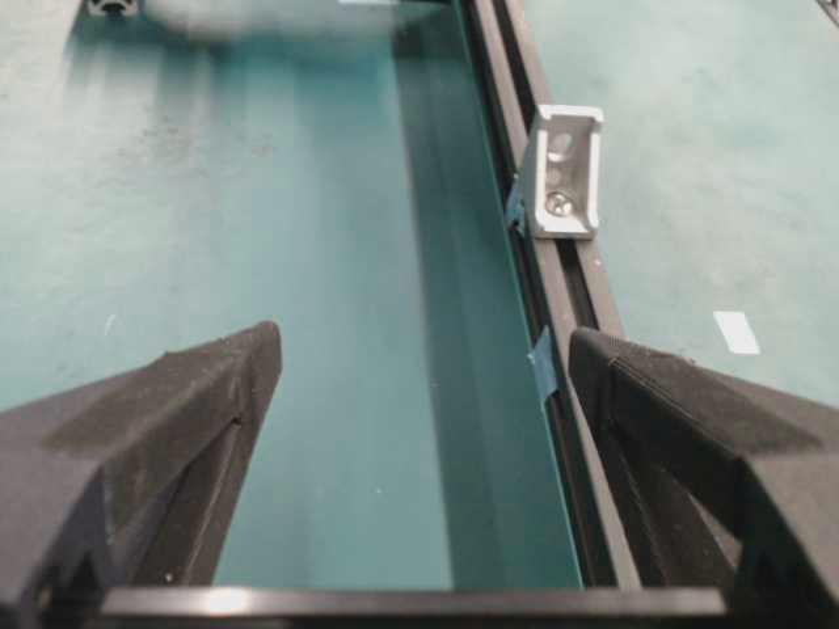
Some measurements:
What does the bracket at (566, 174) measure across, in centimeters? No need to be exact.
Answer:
2 cm
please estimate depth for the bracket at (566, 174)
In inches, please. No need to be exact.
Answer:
10 in
